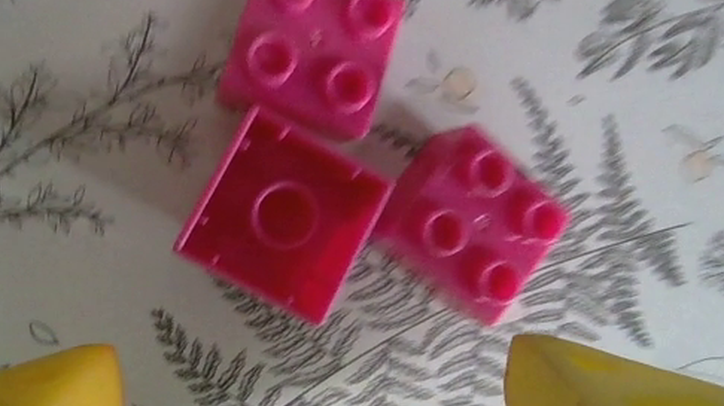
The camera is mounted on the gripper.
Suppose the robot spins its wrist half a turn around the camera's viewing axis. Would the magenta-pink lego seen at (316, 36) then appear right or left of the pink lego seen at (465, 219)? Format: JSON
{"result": "right"}
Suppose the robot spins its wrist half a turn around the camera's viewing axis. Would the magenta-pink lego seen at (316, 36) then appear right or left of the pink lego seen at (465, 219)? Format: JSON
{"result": "right"}
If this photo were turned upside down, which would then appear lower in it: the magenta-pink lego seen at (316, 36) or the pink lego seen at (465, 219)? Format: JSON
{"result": "the magenta-pink lego"}
